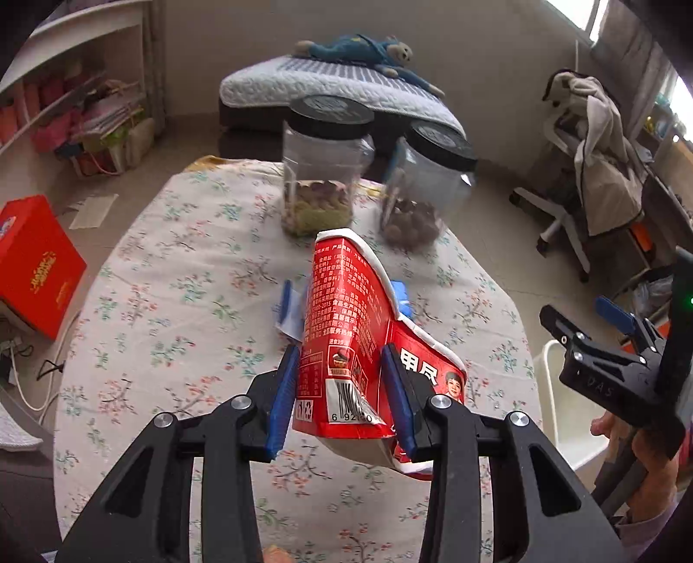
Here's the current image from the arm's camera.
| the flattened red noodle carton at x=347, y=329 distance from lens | 9.3 centimetres |
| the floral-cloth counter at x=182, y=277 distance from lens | 27.7 centimetres |
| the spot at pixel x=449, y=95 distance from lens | 86.6 centimetres |
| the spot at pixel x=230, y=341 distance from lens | 25.0 centimetres |
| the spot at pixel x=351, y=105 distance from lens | 24.7 centimetres |
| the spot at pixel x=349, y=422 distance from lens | 7.9 centimetres |
